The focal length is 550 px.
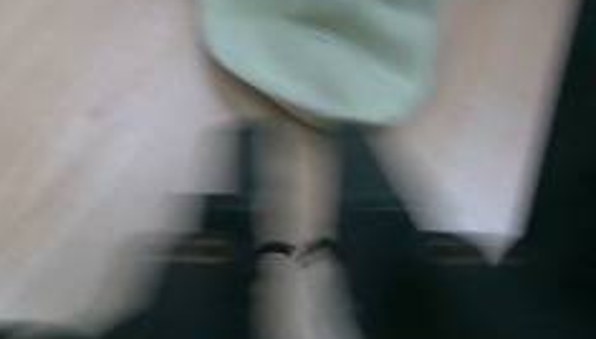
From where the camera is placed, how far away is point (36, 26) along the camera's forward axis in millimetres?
178

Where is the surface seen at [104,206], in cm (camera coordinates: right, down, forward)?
(-5.4, 1.0, 14.9)

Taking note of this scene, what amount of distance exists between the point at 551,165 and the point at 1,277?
0.171m

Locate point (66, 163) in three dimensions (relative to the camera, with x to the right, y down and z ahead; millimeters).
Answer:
(-68, -2, 154)

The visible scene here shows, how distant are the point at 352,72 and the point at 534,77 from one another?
6.3 cm

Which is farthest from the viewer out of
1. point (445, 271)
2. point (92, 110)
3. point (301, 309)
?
point (92, 110)

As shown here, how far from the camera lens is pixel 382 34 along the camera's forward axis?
7.05 inches

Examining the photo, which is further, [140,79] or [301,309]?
[140,79]

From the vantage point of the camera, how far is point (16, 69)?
0.552 ft

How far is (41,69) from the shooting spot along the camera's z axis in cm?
16.9

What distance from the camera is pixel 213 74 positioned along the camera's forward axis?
0.176 metres

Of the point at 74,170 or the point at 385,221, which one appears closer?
the point at 385,221

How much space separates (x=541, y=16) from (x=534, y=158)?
0.063 meters

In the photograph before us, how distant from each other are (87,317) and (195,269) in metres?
0.078

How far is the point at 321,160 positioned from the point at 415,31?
0.055 meters

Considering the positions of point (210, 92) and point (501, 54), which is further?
point (501, 54)

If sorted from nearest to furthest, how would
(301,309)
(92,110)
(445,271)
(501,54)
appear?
(445,271)
(301,309)
(92,110)
(501,54)

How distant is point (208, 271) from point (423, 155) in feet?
0.373

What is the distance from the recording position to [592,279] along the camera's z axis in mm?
172

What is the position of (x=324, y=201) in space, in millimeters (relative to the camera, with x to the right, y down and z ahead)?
(7, 9, 156)

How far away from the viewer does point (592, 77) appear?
0.685 ft

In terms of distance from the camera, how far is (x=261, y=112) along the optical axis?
0.171 metres

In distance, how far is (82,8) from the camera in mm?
184
